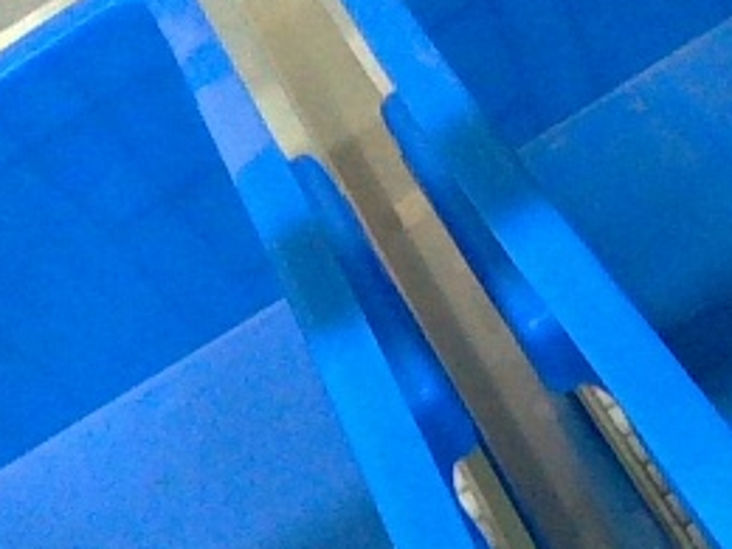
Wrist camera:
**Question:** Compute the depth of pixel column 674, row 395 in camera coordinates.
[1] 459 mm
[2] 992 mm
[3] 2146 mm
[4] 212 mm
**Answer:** [4] 212 mm

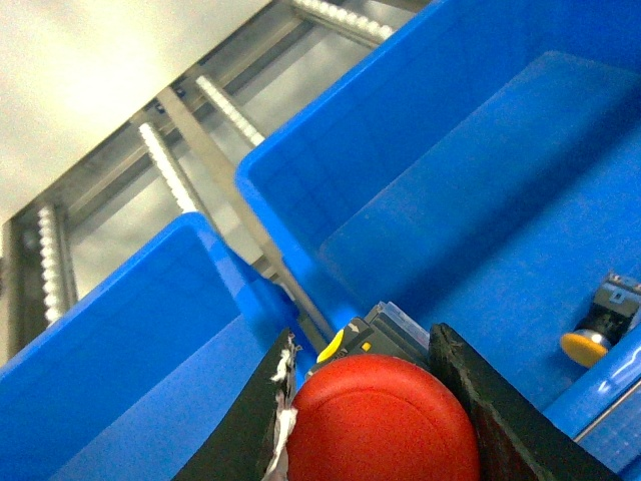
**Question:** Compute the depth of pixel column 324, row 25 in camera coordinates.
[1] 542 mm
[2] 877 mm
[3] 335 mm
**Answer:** [2] 877 mm

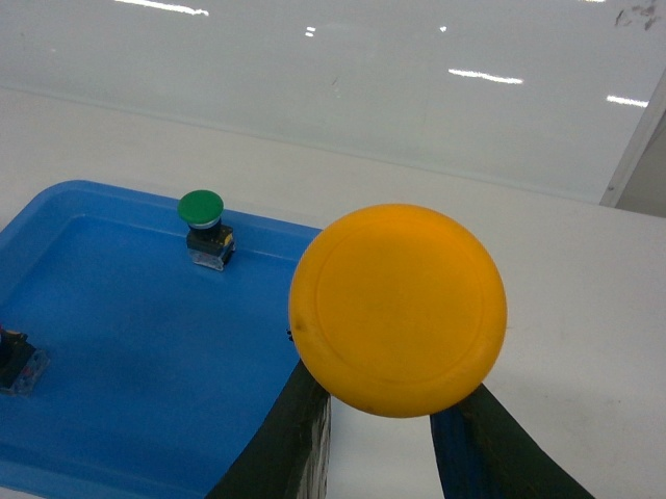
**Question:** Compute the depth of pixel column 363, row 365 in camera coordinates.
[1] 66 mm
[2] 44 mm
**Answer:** [1] 66 mm

